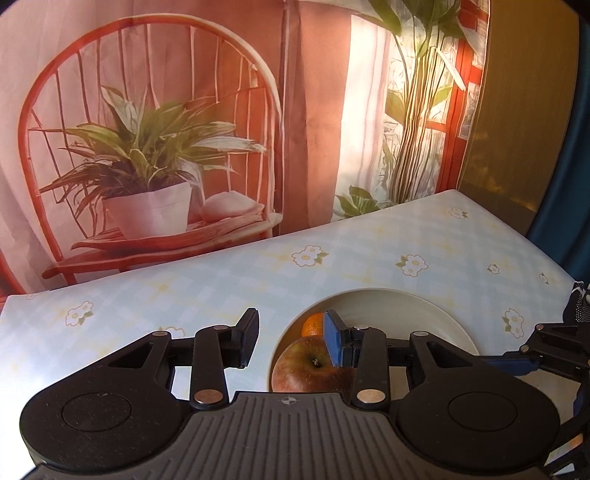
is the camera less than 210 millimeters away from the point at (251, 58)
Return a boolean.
False
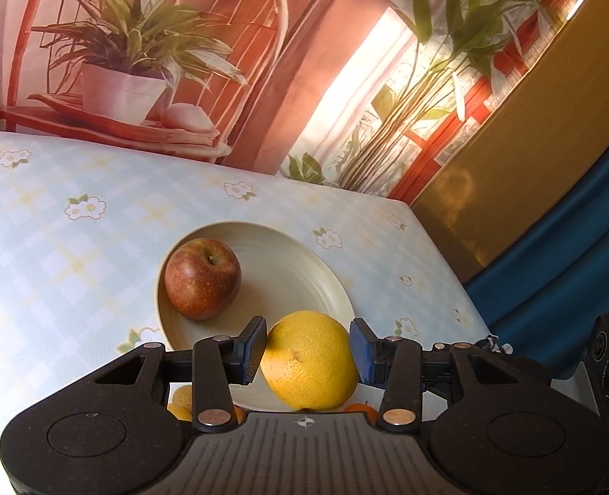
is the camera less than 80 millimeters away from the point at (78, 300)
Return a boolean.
False
